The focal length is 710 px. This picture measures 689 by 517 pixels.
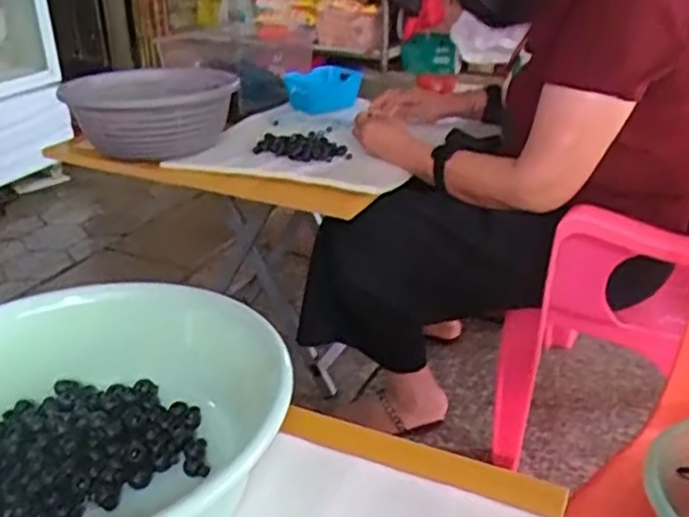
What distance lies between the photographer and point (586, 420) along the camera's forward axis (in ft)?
4.610

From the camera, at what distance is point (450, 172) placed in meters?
1.137

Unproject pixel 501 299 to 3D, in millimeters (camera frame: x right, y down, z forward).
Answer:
(247, 65, 1118)

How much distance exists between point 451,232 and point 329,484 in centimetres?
66.0

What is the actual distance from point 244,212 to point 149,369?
852mm

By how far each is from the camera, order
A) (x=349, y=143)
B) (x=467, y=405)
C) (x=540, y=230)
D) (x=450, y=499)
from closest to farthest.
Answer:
(x=450, y=499) < (x=540, y=230) < (x=349, y=143) < (x=467, y=405)

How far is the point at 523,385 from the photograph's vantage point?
1.239 metres

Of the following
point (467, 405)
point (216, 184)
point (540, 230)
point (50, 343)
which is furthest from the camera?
point (467, 405)

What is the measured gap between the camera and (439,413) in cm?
135.6

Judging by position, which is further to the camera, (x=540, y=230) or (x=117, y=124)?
(x=117, y=124)

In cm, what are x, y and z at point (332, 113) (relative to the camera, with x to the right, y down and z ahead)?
(-2.6, -31.2, 153.4)

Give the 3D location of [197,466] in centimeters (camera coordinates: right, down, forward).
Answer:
(-10.9, 15.4, 52.5)

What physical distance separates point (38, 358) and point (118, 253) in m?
1.636

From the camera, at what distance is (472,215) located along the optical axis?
109.3 cm

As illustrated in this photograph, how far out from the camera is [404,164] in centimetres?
123.3

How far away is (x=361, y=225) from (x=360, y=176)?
20.9 cm

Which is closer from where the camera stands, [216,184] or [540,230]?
[540,230]

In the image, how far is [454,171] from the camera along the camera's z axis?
1.132 m

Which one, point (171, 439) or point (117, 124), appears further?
point (117, 124)

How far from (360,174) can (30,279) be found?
3.791ft

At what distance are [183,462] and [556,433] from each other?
100.8cm

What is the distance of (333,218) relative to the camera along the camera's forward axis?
3.586ft

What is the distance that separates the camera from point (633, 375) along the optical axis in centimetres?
154.6
